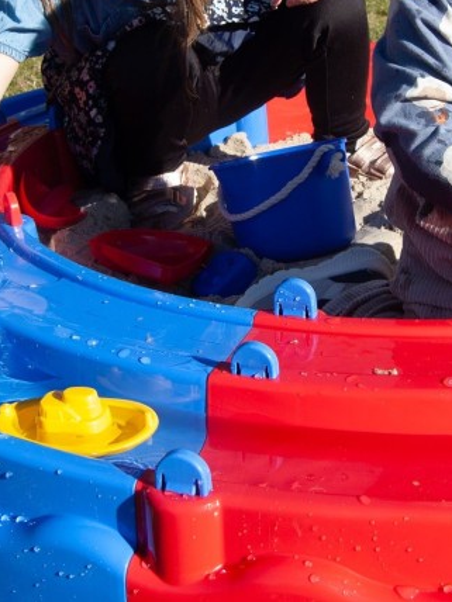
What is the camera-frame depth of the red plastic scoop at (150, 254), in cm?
198.2
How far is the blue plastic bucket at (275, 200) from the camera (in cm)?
207.2
